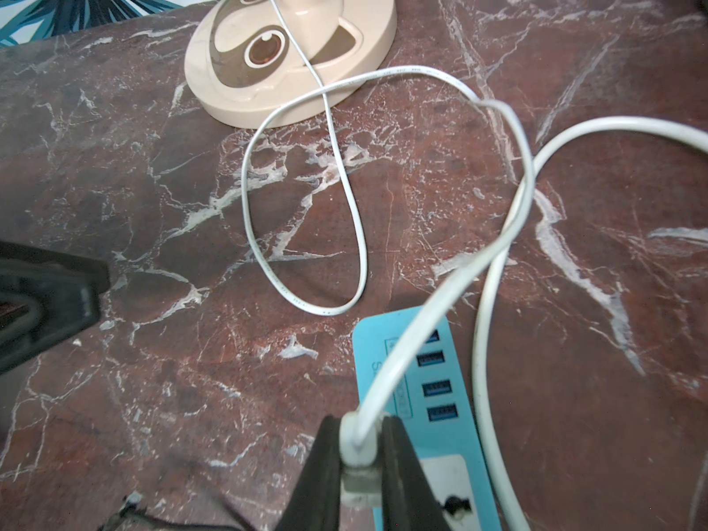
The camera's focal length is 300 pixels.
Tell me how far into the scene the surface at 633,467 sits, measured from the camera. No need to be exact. Roughly 5 in.
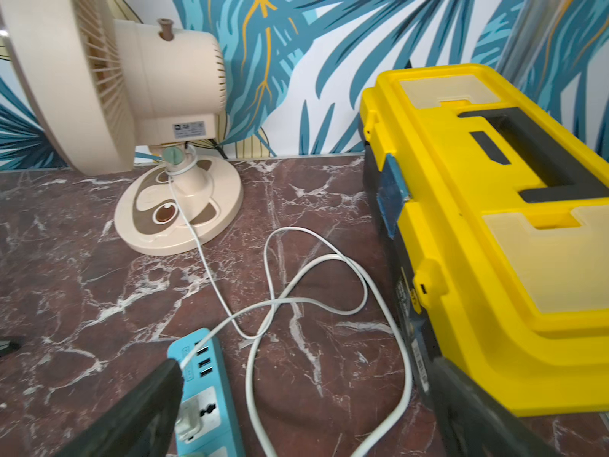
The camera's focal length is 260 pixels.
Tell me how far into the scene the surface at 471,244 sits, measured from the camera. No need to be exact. Roughly 7 in.
